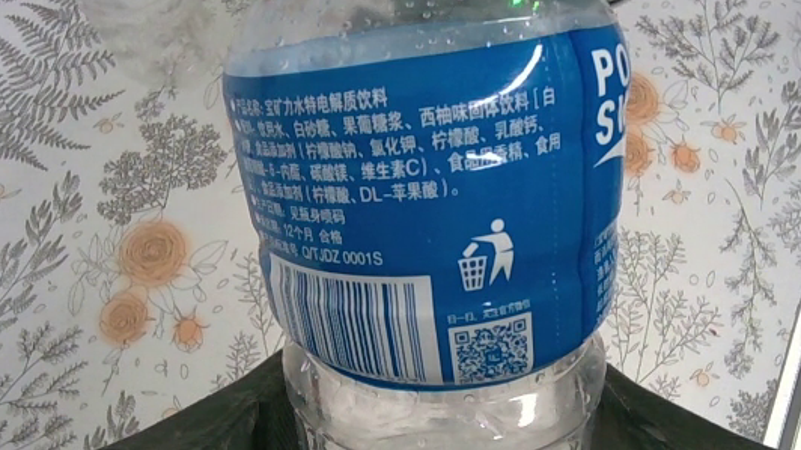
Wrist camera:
How much distance separates the camera from the bottle at pixel (428, 80) in cm? Digits only.
6.7

Estimate depth: the blue label. Give it in cm. Digits only.
7.1

What's the grasp width for the blue label in cm? Digits only.
5.3

